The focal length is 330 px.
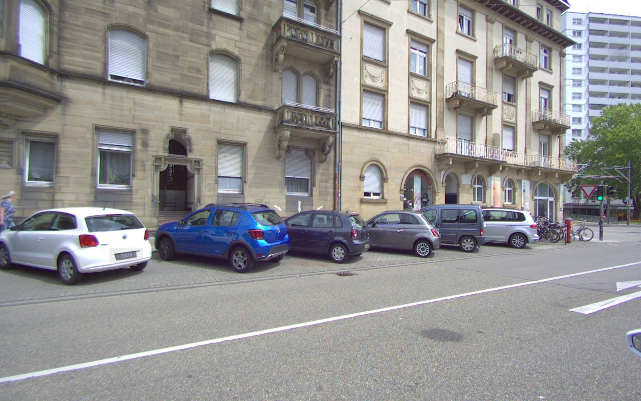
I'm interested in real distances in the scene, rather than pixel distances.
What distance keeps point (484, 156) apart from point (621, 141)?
5395cm

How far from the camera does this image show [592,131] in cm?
6436

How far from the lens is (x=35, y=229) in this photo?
276 inches

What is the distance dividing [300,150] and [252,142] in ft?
8.38

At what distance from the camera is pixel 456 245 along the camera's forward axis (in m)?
13.6

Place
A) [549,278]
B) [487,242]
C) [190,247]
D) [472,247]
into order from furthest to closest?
1. [487,242]
2. [472,247]
3. [190,247]
4. [549,278]

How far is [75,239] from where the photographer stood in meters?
6.52

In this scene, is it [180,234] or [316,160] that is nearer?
[180,234]

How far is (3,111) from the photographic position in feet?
33.2

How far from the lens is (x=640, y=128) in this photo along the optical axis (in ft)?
184

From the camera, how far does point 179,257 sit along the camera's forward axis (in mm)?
9320

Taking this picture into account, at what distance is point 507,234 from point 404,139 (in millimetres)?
7587

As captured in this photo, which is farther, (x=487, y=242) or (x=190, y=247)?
(x=487, y=242)

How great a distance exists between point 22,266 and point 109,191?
4.59 m

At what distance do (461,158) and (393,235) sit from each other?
41.0ft

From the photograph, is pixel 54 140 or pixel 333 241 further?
pixel 54 140

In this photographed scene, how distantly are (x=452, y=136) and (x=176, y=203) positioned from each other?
1694 cm

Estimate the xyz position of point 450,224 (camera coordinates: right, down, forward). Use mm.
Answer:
(5012, 813, 12907)

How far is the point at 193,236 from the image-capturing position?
28.5ft

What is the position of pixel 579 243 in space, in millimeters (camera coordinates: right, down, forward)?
(12062, 1831, 15468)

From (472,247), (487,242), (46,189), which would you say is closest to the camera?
(46,189)

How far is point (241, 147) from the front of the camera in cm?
1444

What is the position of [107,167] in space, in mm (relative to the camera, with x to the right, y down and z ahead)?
(-8108, -1284, 12354)
